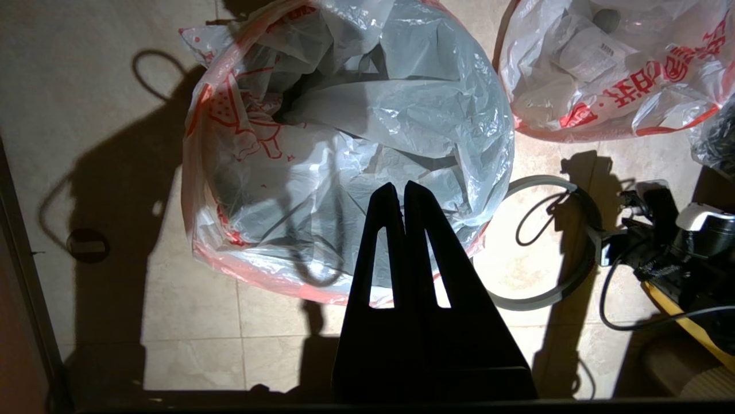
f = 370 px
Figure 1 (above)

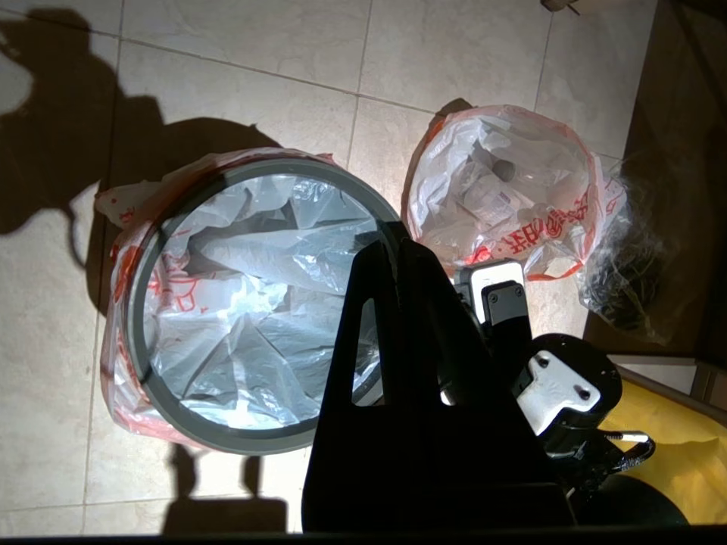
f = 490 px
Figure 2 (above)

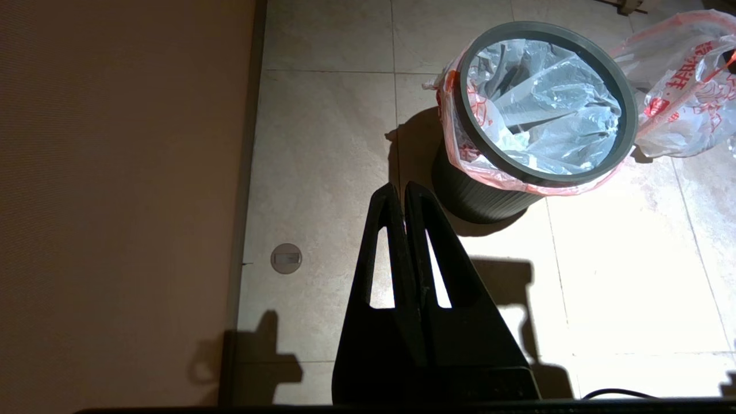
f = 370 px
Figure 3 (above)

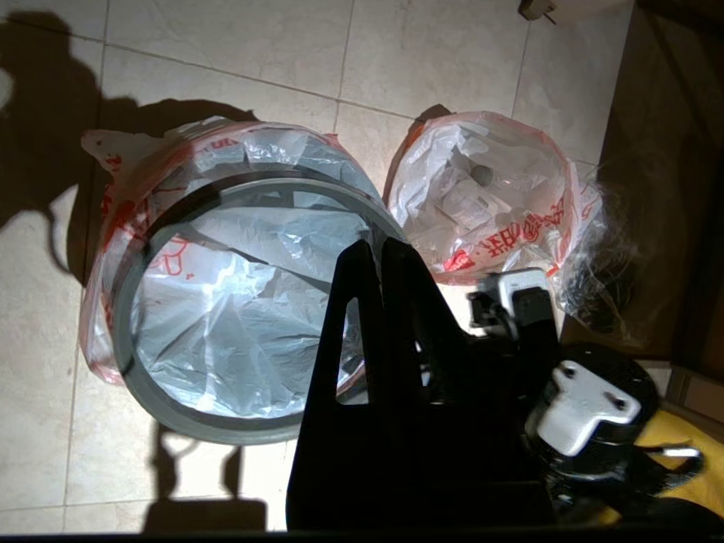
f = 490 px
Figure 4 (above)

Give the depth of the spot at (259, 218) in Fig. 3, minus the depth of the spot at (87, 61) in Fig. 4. 152 millimetres
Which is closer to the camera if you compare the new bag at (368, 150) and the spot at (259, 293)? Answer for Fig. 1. the new bag at (368, 150)
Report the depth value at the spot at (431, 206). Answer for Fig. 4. around 739 millimetres
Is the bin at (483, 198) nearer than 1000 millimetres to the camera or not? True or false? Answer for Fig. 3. true
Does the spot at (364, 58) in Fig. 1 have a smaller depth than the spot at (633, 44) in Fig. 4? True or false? true
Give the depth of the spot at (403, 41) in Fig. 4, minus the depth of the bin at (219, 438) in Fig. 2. 345 millimetres
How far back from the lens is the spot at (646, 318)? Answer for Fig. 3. around 686 millimetres
